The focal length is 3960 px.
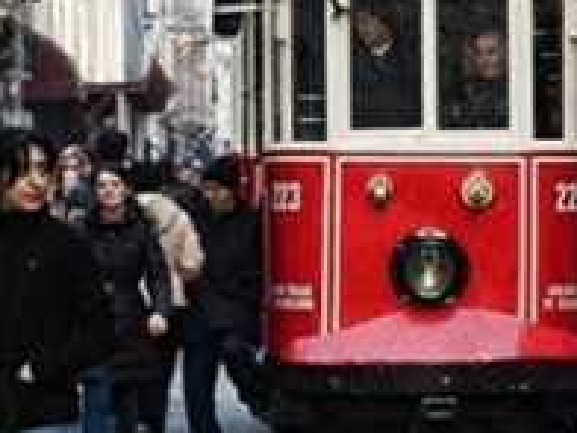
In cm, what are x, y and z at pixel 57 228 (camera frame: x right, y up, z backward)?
(-68, -3, -1167)

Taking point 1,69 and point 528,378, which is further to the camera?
point 1,69

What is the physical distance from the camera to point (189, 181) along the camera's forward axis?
32226 millimetres

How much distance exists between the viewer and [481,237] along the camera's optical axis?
21.1m

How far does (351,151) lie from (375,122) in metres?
0.21

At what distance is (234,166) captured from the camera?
2196 centimetres

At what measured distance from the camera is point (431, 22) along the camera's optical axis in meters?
21.3

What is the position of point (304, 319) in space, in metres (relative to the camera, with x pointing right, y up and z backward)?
(0.09, -0.55, -21.25)

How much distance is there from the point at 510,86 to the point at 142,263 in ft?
8.05

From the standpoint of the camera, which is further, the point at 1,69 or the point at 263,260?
the point at 1,69

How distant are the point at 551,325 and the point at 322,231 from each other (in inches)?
52.4

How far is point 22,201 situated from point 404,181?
9669 millimetres

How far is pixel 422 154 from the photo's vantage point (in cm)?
2120

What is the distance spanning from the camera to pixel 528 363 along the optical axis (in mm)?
20983

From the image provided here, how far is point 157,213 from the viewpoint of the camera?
821 inches

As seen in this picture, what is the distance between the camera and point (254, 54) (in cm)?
2182

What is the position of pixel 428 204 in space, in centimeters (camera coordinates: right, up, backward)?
(75, 6, -2121)

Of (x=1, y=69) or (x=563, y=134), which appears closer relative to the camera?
(x=563, y=134)

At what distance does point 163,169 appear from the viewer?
23222 millimetres

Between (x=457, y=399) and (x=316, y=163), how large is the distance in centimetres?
149

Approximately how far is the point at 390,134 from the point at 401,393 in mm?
1413
